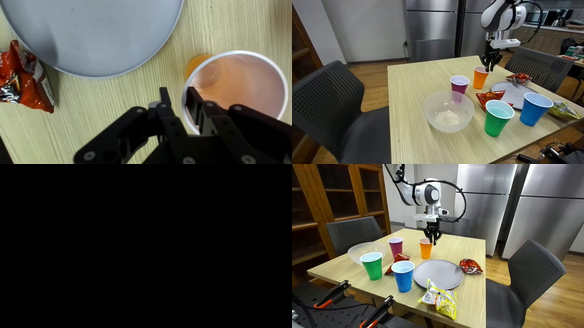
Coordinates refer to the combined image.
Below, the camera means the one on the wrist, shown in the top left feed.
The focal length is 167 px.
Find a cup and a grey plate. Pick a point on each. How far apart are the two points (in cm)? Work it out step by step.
Cup: pixel (255, 77), depth ≈ 20.9 cm
Grey plate: pixel (97, 36), depth ≈ 25.7 cm
Offset across the image ≈ 22.1 cm
Depth offset = 25.7 − 20.9 = 4.8 cm
Straight-line distance = √(offset across the image² + depth offset²) = √(22.1² + 4.8²) = 22.6 cm
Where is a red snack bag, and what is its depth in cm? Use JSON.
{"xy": [29, 86], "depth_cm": 23.0}
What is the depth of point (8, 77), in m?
0.217
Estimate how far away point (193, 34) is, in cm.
25.5
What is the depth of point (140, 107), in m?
0.124
